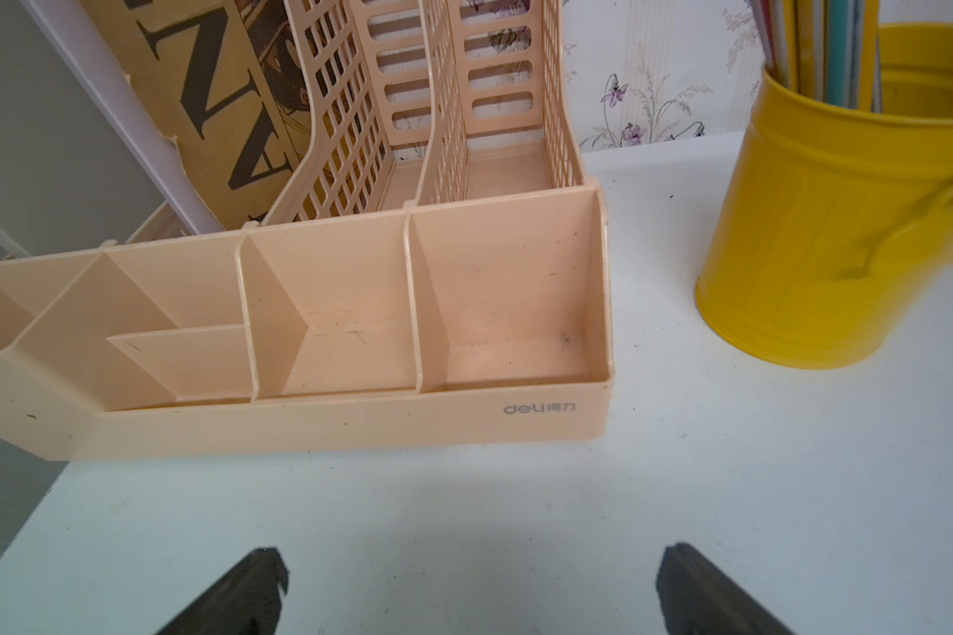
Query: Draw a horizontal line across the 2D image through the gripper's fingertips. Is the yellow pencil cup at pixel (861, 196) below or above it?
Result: above
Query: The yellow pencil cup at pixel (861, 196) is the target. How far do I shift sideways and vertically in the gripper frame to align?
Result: right by 0.141 m, then up by 0.067 m
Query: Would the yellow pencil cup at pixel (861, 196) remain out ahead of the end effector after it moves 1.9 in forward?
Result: yes
